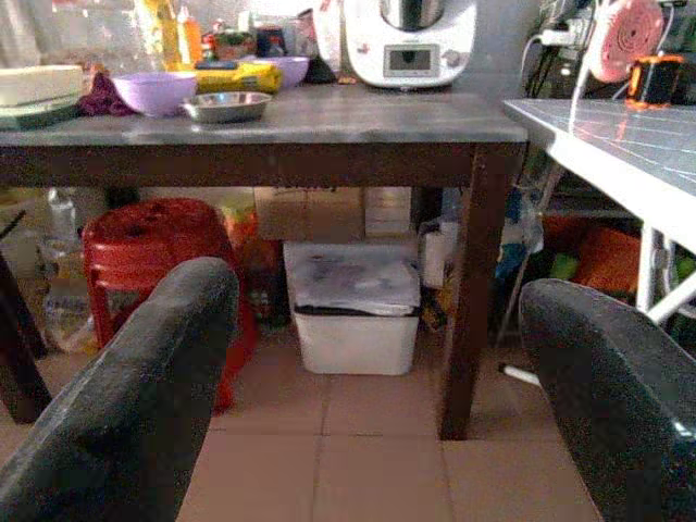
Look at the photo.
Is the white lidded bin seen at <356, 310> less than 200 centimetres out from the lens? Write 1 for yes and 0 for no. 1
is the purple bowl seen at <153, 91> further away than 150 centimetres from cam
Write 1 for yes and 0 for no. 0
I'd like the distance from the camera to the yellow packet seen at <234, 76>. 93.1 centimetres
Which is nearer to us in this shot, the white kitchen appliance seen at <410, 41> or the spot at pixel <655, 295>? The spot at pixel <655, 295>
What's the depth to the spot at pixel <306, 73>? 113.5 centimetres
Tell me how far into the scene the spot at pixel <471, 445> sits, measured from the camera. 99.2 centimetres
Estimate how far from the lens the spot at pixel <358, 233> is. 124.7 centimetres
Compute the depth of the spot at pixel <509, 138> in camera coordinates. 63.8 centimetres
